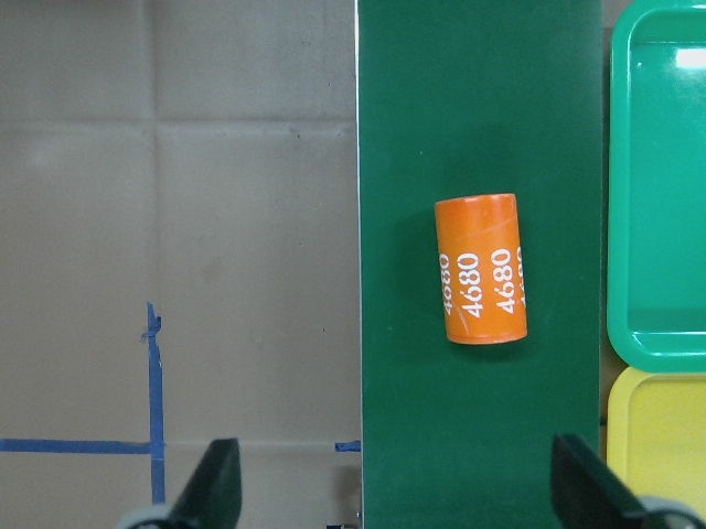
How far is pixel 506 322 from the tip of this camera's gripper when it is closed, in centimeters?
15.2

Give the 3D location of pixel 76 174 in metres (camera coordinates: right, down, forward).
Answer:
(-0.215, -0.066, 0.386)

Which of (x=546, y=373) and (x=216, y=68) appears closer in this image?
(x=546, y=373)

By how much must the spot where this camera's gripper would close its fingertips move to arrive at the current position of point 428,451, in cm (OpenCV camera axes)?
(3.3, 6.0, 16.1)

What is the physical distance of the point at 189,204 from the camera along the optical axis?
0.386m

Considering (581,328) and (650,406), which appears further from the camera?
(650,406)

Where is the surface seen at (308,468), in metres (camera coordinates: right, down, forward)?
(-0.040, 0.162, 0.396)

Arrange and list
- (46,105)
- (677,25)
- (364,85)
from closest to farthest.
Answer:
1. (364,85)
2. (677,25)
3. (46,105)

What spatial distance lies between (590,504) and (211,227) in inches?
12.80

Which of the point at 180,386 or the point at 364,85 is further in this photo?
the point at 180,386

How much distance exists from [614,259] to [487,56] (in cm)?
16.7

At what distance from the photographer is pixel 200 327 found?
1.284 feet

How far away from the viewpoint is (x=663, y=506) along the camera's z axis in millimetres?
388

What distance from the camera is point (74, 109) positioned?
1.258 ft

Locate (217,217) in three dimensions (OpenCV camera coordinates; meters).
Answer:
(-0.107, -0.033, 0.386)

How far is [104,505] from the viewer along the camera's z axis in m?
0.399

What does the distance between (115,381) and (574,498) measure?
0.361 m

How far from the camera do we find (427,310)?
0.316 metres

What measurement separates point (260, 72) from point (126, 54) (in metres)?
0.102

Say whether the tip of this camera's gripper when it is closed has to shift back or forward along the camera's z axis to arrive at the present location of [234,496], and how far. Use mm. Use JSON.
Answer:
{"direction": "back", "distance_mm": 21}

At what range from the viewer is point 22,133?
1.262ft

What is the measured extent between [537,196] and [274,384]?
0.770ft

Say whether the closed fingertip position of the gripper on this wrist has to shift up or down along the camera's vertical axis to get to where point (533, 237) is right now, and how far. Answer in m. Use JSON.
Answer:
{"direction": "up", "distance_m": 0.075}

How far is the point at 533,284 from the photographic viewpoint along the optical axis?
315mm

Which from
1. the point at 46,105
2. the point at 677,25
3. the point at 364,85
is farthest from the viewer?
the point at 46,105

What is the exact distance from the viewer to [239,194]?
385 mm

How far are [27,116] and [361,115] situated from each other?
265mm
